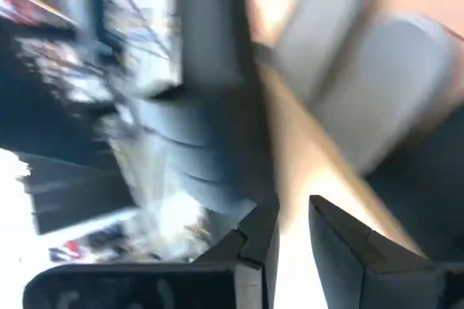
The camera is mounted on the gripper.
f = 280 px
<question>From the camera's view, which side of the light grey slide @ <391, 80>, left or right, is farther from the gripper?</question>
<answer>Right</answer>
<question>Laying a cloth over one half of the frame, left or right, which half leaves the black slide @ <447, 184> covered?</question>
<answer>Right</answer>
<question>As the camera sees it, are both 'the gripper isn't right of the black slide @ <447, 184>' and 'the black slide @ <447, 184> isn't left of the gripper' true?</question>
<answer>Yes</answer>
